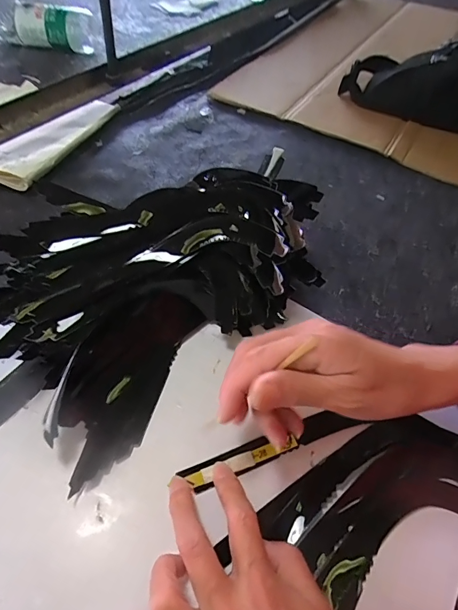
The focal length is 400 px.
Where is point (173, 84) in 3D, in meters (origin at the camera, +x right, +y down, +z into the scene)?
(-0.092, -0.363, 0.655)

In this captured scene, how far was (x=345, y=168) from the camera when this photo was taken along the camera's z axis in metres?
0.535

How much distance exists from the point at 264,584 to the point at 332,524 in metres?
0.073

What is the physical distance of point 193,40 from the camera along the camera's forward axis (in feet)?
2.284

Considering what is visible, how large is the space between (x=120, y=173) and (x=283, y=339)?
14.72 inches

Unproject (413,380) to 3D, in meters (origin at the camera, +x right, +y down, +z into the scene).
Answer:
(0.110, 0.045, 0.237)

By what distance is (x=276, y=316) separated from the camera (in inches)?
14.28

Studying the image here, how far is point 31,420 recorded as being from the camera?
0.989ft

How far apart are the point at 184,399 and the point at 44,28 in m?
0.752

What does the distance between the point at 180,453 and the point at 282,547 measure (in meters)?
0.093

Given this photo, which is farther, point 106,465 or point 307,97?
point 307,97

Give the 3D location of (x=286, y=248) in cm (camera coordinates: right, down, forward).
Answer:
(4.4, -4.3, 30.4)

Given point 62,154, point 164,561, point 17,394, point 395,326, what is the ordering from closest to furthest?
point 164,561, point 17,394, point 395,326, point 62,154

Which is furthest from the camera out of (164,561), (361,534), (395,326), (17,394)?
(395,326)

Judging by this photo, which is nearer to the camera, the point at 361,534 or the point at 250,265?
the point at 361,534

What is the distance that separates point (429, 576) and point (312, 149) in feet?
1.654

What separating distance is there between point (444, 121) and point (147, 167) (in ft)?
1.680

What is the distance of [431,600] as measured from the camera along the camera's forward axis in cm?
25.3

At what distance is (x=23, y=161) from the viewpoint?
47.5 centimetres

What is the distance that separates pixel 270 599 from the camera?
21.3 centimetres

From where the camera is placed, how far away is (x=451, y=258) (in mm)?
443

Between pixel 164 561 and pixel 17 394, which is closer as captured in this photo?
pixel 164 561

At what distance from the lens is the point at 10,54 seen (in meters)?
0.729
